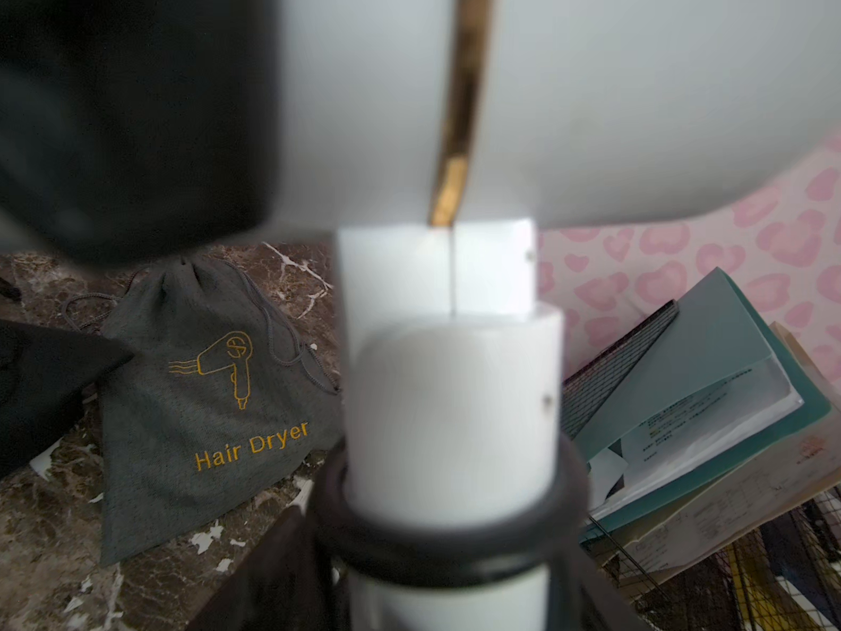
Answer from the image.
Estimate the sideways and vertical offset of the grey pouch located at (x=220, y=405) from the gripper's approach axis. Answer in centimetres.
16.0 centimetres left, then 10.3 centimetres down
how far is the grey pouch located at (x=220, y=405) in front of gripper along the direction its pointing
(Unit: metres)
0.170 metres
